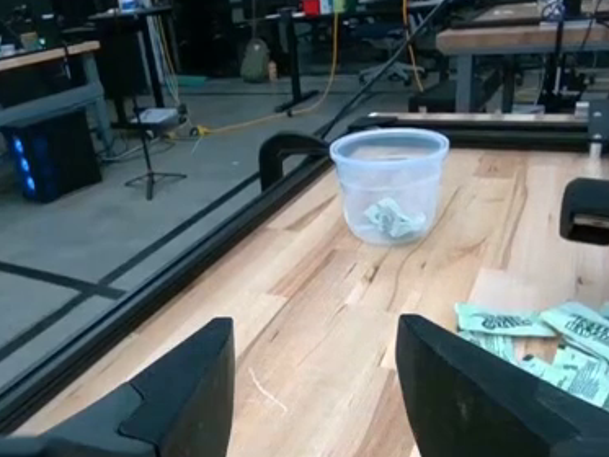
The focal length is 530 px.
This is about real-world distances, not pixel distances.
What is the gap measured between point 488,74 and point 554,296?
1.751 m

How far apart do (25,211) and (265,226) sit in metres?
2.910

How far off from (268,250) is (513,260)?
0.215m

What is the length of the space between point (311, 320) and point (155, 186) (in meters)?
2.928

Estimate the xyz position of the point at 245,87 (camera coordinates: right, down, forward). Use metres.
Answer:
(-0.583, -1.375, 5.197)

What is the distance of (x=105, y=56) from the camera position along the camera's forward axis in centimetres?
398.4

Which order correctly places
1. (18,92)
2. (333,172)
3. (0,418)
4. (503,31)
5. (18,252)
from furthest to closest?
(18,92) → (18,252) → (503,31) → (333,172) → (0,418)

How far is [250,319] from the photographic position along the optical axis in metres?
0.399

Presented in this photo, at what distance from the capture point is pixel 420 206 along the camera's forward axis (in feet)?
1.558

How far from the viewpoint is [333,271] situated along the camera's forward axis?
1.496 feet

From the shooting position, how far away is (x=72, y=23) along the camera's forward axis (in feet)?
11.521

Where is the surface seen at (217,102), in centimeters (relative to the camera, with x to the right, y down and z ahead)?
(-80.4, -116.0, 487.7)

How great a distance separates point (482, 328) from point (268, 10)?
479.6 centimetres

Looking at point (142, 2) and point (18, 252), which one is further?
point (142, 2)

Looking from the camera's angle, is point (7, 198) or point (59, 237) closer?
point (59, 237)

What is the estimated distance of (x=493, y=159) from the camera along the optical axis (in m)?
0.680

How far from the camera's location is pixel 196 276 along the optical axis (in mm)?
465

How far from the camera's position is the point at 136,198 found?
301.8 centimetres

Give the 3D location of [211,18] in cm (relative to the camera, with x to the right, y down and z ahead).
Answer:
(-90.4, -201.4, 511.0)

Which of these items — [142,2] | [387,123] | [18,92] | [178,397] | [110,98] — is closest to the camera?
[178,397]

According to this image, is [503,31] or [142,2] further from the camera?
[142,2]

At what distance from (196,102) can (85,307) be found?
343.6 cm

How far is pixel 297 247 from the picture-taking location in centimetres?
50.5
